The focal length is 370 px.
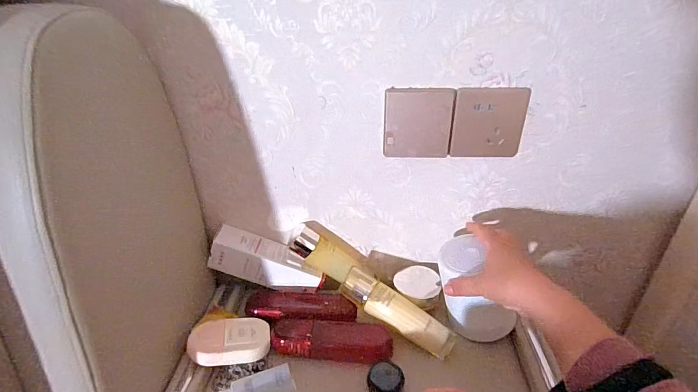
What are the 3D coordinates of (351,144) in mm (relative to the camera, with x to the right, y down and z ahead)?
(3, -70, 500)

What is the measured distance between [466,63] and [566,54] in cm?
11.2

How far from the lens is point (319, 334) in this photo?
0.522 meters

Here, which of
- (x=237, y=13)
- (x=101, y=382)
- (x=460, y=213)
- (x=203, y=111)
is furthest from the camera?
(x=460, y=213)

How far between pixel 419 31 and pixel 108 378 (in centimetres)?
50.6

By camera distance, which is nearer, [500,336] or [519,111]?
[519,111]

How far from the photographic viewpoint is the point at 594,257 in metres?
0.562

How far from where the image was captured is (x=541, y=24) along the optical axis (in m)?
0.409

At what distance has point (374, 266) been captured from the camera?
1.995ft

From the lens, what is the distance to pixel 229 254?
1.864 feet

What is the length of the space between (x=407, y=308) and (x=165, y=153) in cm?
38.6

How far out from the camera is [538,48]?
1.385 feet

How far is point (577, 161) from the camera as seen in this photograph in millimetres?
491

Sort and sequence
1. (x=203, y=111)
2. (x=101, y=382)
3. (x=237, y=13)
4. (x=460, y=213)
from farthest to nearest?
(x=460, y=213) → (x=203, y=111) → (x=237, y=13) → (x=101, y=382)

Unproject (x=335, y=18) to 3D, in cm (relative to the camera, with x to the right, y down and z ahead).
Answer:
(-1.5, -20.4, 42.3)

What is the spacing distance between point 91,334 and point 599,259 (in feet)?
2.190

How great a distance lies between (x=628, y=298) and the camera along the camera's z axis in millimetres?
576

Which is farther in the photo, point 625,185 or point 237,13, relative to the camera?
point 625,185

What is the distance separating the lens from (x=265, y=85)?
470mm

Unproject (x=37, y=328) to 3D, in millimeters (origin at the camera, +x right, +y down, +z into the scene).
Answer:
(-294, 125, 348)

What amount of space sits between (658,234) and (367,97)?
458 millimetres

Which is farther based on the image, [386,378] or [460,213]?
[460,213]

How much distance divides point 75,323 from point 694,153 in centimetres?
72.3
